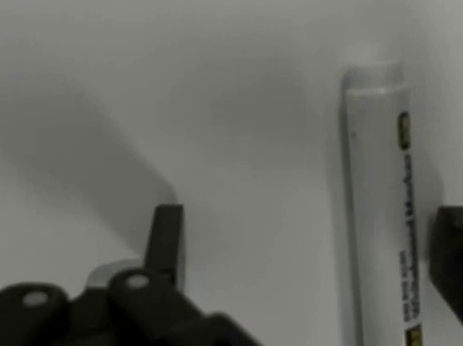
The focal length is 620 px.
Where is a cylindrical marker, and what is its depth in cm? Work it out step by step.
Location: (380, 196)
Edges: (348, 212), (414, 208)
Apparent size = sqrt((414 - 348)^2 + (212 - 208)^2) = 66 px
Physical size ≈ 1.7 cm
Distance = focal length * physical size / apparent size = 620 * 1.7 / 66 = 16.0 cm
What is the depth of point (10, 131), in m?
0.16
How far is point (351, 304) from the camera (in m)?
0.18
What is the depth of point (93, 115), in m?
0.16
